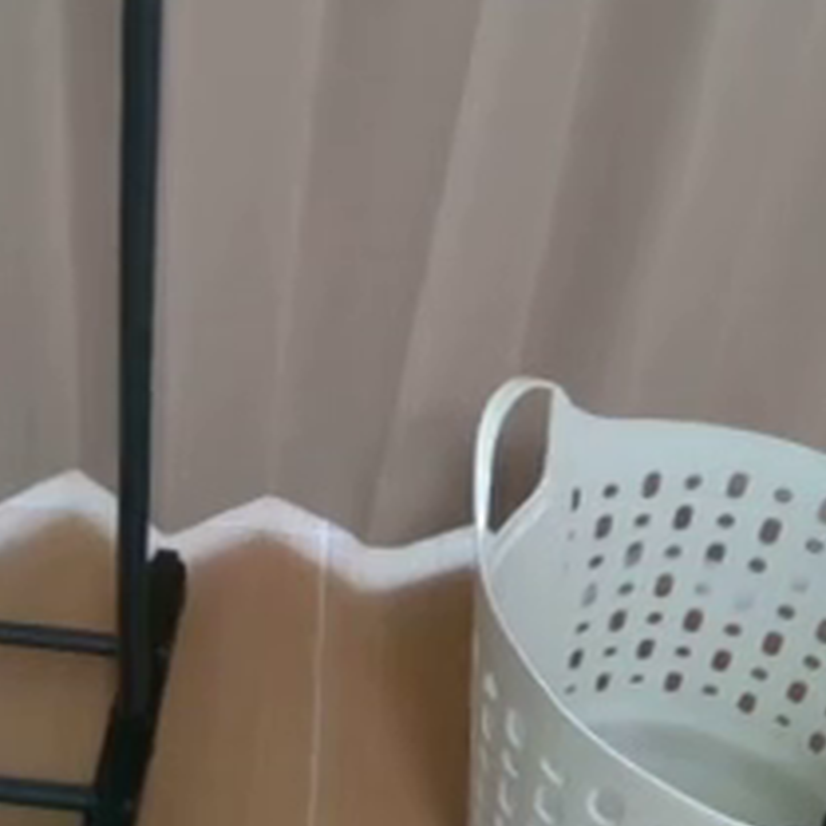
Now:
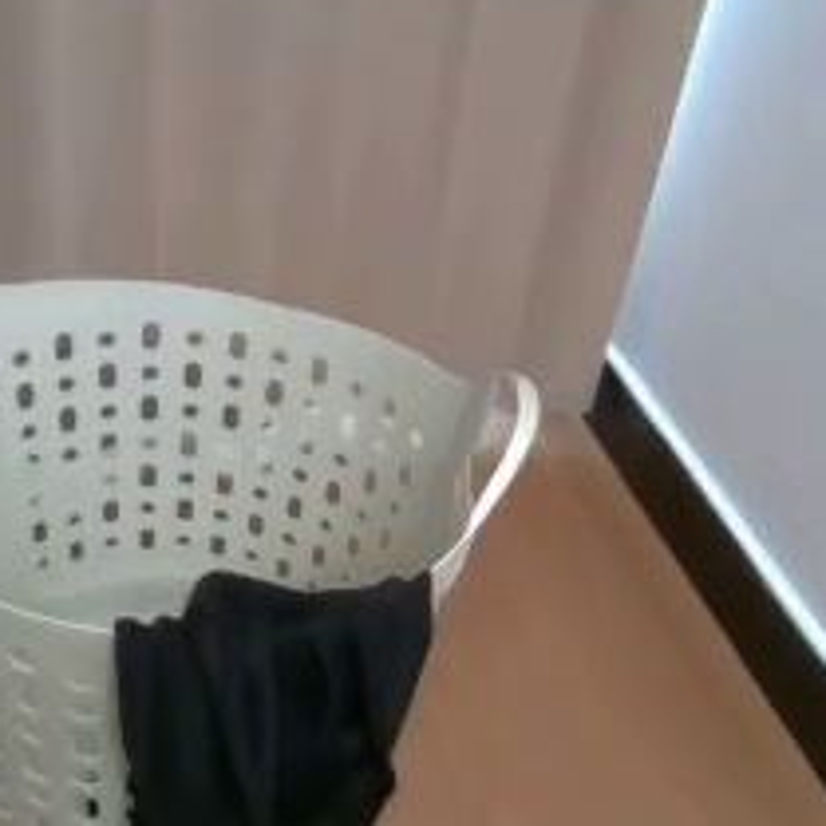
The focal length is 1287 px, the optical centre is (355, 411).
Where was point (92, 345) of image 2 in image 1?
[677, 487]
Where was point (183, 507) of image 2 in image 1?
[720, 658]
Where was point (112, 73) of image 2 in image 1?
[727, 212]
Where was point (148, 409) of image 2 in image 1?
[712, 555]
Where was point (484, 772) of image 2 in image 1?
out of view
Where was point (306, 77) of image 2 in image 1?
out of view
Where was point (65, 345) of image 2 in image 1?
[652, 483]
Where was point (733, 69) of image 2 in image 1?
out of view
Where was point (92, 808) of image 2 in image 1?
out of view
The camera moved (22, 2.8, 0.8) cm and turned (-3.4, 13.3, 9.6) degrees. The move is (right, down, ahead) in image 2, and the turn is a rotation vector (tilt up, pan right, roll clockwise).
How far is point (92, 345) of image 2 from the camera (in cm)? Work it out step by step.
Match in image 1: (677, 487)
Lens distortion: small
Corrected for the turn = (677, 487) rotated by (3.4, -13.3, -9.6) degrees = (374, 381)
Parallax in x = 374 - 92 = 282 px
Pixels from centre = 374 - 355 = 19 px
Depth = (focal length * move right - pixels from centre * move ahead) / parallax = (1287 * 22 - 19 * 0.8) / 282 = (28314 - 15.2) / 282 = 28298.8 / 282 = 100.4 cm
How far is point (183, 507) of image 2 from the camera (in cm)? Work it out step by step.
Match in image 1: (720, 658)
Lens distortion: small
Corrected for the turn = (720, 658) rotated by (3.4, -13.3, -9.6) degrees = (439, 535)
Parallax in x = 439 - 183 = 256 px
Pixels from centre = 439 - 355 = 84 px
Depth = (focal length * move right - pixels from centre * move ahead) / parallax = (1287 * 22 - 84 * 0.8) / 256 = (28314 - 67.2) / 256 = 28246.8 / 256 = 110.3 cm
